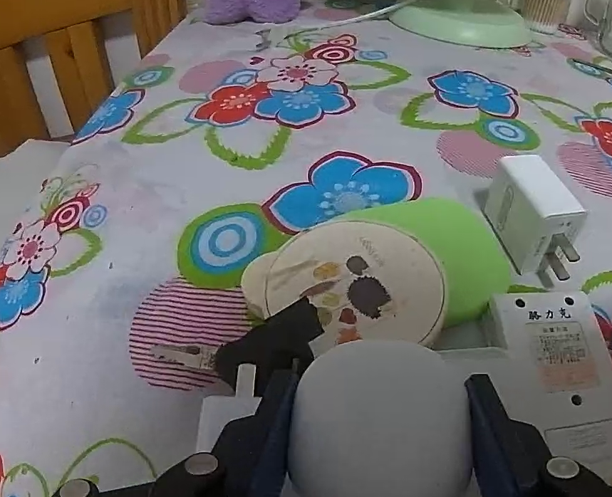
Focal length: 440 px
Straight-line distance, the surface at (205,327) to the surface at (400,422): 107 millimetres.
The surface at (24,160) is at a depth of 415 millimetres.
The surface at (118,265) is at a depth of 209 millimetres.
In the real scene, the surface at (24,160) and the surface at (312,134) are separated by 352 millimetres, point to point.
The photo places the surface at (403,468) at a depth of 90 millimetres.
